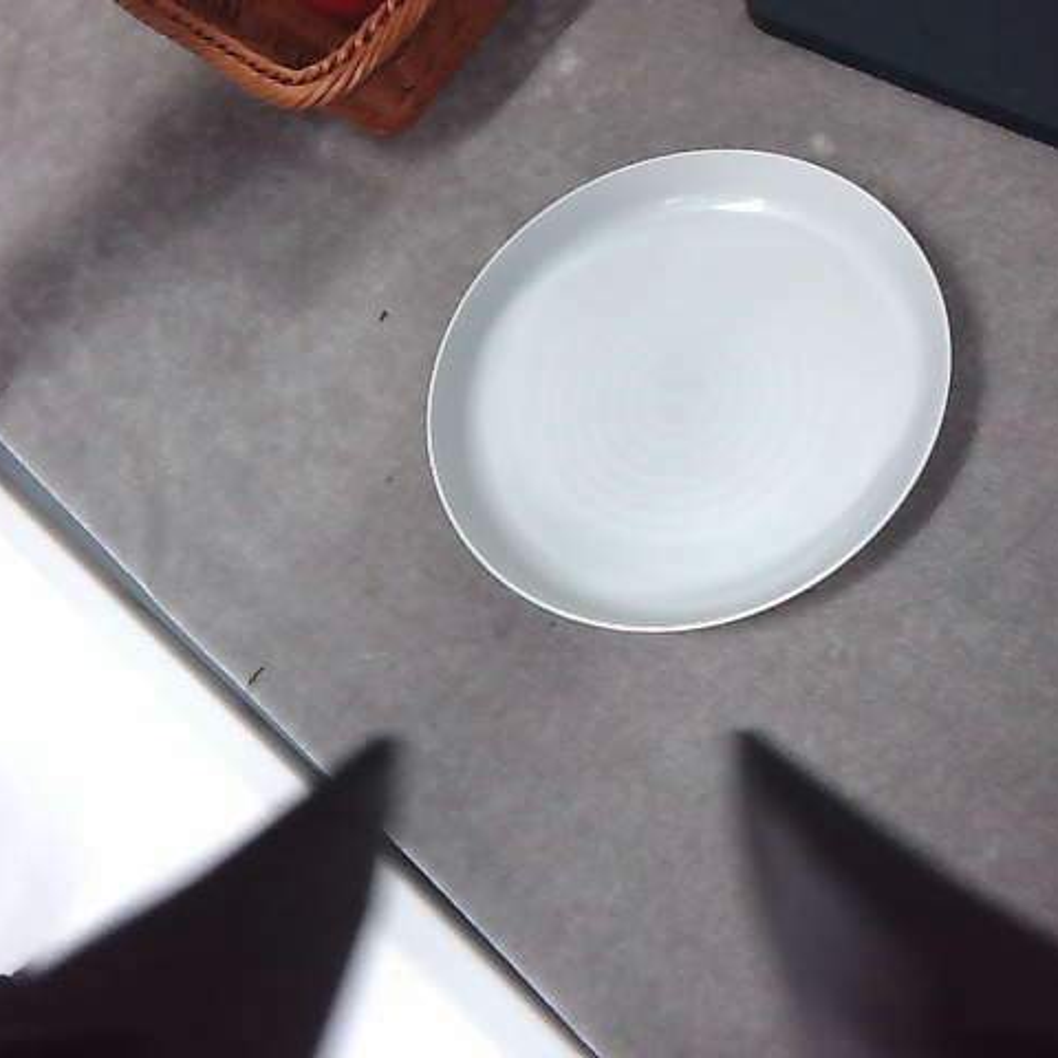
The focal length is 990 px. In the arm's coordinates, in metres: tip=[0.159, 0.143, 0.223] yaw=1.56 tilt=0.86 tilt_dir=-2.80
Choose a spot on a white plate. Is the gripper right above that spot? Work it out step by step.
White plate: at (691, 380)
Spot straight below the gripper: (807, 887)
Error right in the image ≈ -0.025 m
Error up in the image ≈ 0.172 m
Image right, in the arm's axes = (cos(yaw), sin(yaw)) = (cos(1.56), sin(1.56)) = (0.011, 1.000)
Image up, in the arm's axes = (-sin(yaw), cos(yaw)) = (-1.000, 0.011)
Move = error right · image right + error up · image up = -0.025 · (0.011, 1.000) + 0.172 · (-1.000, 0.011) = (-0.172, -0.023) m
New position = tip + move = (0.159, 0.143) + (-0.172, -0.023) = (-0.013, 0.120) m
Distance to move = √((-0.172)² + (-0.023)²) = 0.174 m
Lined up (within 0.02 m)? 0.174 ≥ 0.02, so no
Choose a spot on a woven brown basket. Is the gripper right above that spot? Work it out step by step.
Woven brown basket: at (437, 34)
Spot straight below the gripper: (807, 887)
Error right in the image ≈ -0.119 m
Error up in the image ≈ 0.340 m
Image right, in the arm's axes = (cos(yaw), sin(yaw)) = (cos(1.56), sin(1.56)) = (0.011, 1.000)
Image up, in the arm's axes = (-sin(yaw), cos(yaw)) = (-1.000, 0.011)
Move = error right · image right + error up · image up = -0.119 · (0.011, 1.000) + 0.340 · (-1.000, 0.011) = (-0.341, -0.115) m
New position = tip + move = (0.159, 0.143) + (-0.341, -0.115) = (-0.182, 0.028) m
Distance to move = √((-0.341)² + (-0.115)²) = 0.360 m
Lined up (within 0.02 m)? 0.360 ≥ 0.02, so no
